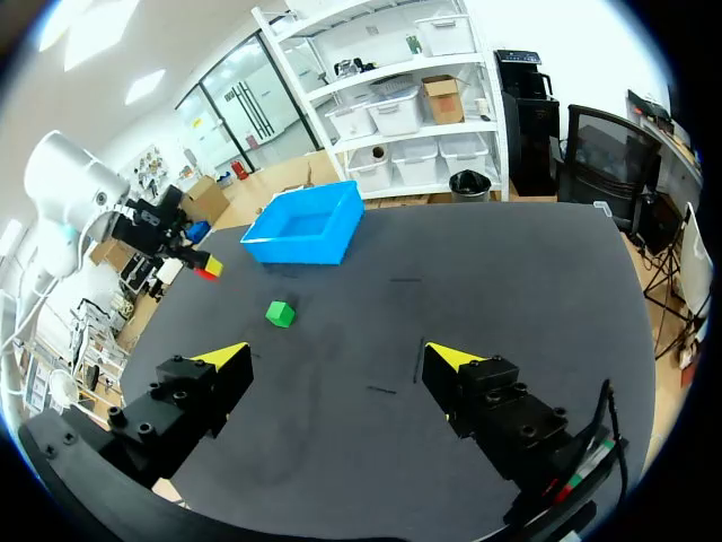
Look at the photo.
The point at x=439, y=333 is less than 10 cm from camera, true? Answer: no
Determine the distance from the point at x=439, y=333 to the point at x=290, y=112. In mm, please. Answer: My estimate is 3757 mm.
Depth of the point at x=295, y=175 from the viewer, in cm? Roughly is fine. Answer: Close to 290 cm.
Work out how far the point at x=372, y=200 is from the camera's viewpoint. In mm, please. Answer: 1752 mm.
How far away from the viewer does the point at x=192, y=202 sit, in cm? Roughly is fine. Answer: About 288 cm from the camera.
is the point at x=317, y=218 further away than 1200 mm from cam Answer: no
